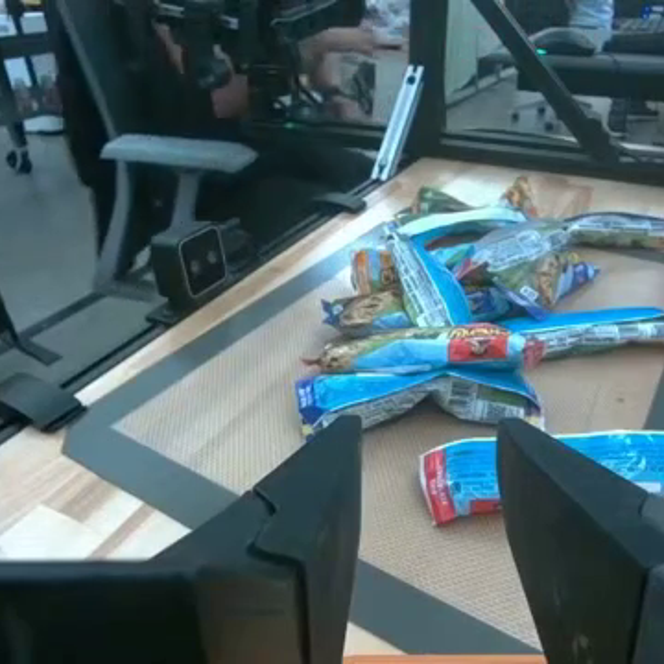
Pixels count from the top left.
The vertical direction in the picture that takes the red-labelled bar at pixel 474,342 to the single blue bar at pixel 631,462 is down.
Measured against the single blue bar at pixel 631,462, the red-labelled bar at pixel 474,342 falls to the left in the image.
